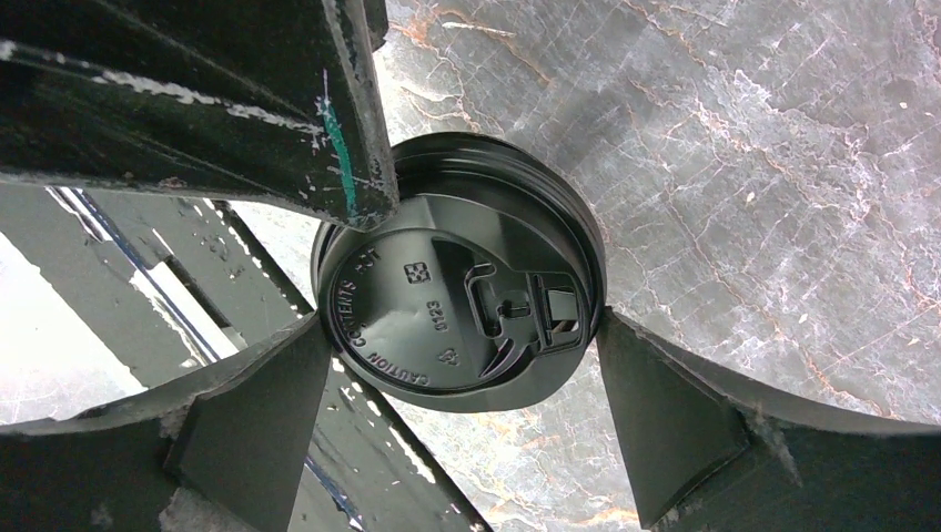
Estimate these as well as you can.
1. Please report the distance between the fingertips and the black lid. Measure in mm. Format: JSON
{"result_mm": 21}
